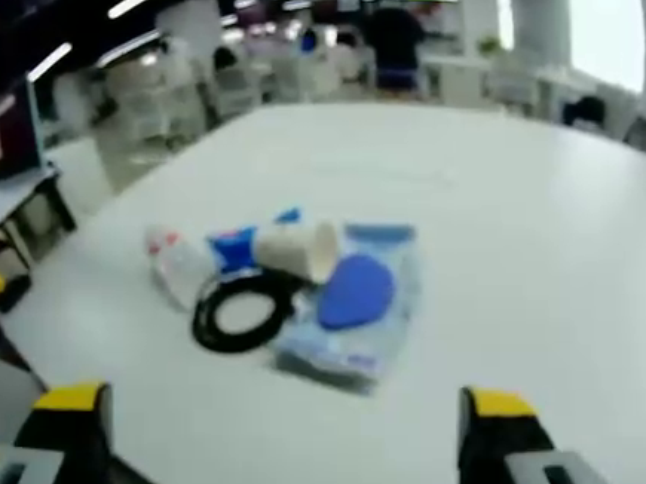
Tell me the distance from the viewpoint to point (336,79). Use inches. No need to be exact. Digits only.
98
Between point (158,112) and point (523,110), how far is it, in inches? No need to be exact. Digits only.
142
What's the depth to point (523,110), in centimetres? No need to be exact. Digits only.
247
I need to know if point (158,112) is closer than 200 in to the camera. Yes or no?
yes
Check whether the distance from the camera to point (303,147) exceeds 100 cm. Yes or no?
no
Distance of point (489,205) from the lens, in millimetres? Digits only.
465
